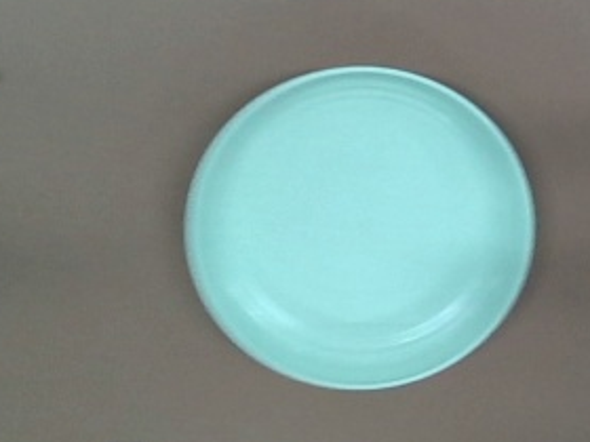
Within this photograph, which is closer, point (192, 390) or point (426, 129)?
point (426, 129)

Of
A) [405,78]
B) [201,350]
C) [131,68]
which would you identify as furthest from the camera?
[201,350]

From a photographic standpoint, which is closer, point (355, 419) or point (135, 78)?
point (135, 78)

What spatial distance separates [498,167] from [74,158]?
0.808 feet

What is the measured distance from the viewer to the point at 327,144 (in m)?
0.478

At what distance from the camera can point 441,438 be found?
54.0cm

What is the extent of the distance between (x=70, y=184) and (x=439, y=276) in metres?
0.225

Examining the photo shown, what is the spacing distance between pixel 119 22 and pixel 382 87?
0.496 feet

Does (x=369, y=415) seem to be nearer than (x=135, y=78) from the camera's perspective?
No

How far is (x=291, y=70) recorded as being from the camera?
1.548 feet

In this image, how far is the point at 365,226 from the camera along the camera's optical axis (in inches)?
19.41

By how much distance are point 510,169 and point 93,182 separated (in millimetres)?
244

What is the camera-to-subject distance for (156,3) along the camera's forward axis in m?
0.468

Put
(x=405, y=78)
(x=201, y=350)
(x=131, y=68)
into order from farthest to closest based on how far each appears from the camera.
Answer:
(x=201, y=350), (x=131, y=68), (x=405, y=78)

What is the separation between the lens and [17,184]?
0.511 m

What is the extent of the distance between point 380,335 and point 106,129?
0.205 m

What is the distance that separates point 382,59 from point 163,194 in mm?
153

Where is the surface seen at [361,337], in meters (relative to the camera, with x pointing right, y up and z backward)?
(0.043, -0.073, -0.517)

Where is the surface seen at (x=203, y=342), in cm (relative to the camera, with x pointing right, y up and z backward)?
(-5.5, -7.5, -53.3)

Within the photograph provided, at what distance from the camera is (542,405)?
525 mm

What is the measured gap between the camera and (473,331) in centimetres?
49.4

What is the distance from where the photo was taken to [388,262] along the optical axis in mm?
499

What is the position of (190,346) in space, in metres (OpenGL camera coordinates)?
(-0.062, -0.078, -0.535)
